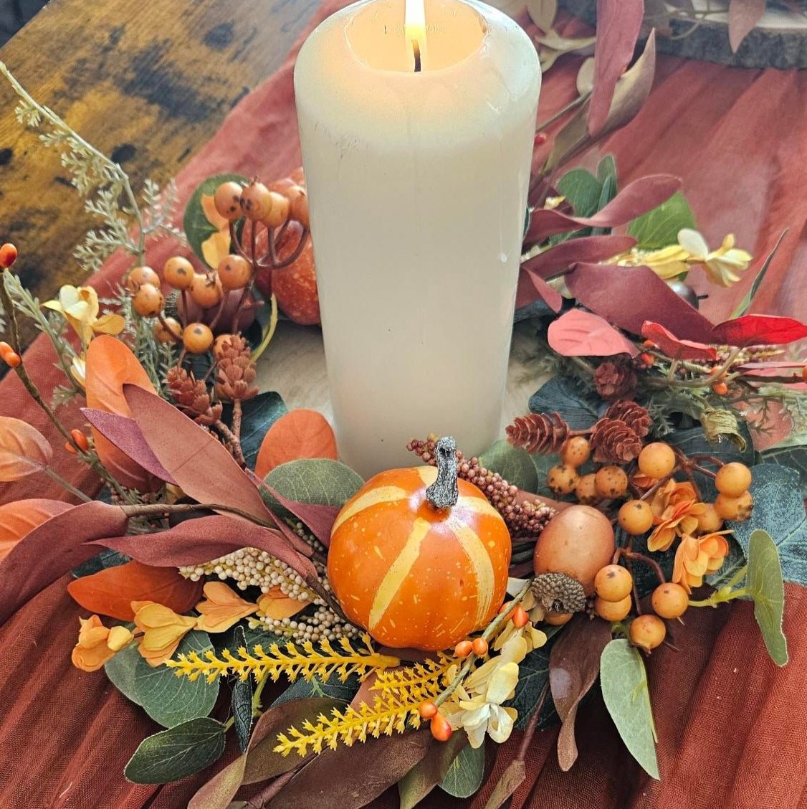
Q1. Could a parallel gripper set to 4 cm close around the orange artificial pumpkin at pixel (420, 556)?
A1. no

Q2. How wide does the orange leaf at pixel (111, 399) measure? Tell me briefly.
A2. Looks like 2.6 cm.

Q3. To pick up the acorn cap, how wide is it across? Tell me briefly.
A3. Roughly 2.0 cm.

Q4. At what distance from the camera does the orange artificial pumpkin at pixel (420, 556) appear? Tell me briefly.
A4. The depth is 45.2 cm.

